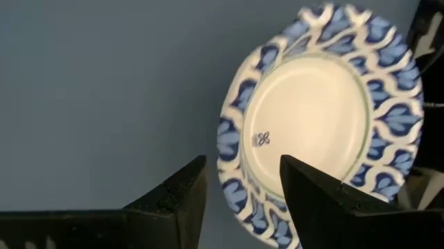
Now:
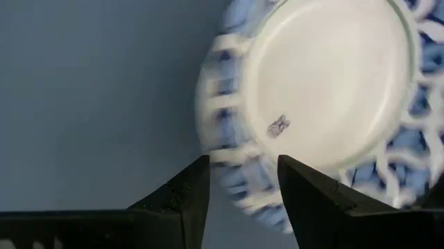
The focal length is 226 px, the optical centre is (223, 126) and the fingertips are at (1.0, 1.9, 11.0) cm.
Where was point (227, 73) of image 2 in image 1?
[239, 96]
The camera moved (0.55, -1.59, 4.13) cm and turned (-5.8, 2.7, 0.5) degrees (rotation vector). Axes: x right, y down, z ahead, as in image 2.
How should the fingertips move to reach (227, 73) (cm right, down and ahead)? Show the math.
Match in image 1: (239, 96)
Lens distortion: small
Without the rotation = (239, 96) rotated by (5.8, -2.7, -0.5) degrees = (228, 72)
Shift in x = 228 - 227 = 1 px, too small to triangulate
Estimated depth ≈ 10.6 cm
Right of the camera = (x - centre x) × depth / focal length = (227 - 223) × 10.6 / 226 = 0.2 cm
Down from the camera = (y - centre y) × depth / focal length = (73 - 126) × 10.6 / 226 = -2.5 cm
From the fingertips = (right, down, depth) - fingertips = (0.2, -2.5, 10.6) - (1.0, 1.9, 11.0) = (-0.8, -4.4, -0.4) cm
Between the fingers? no
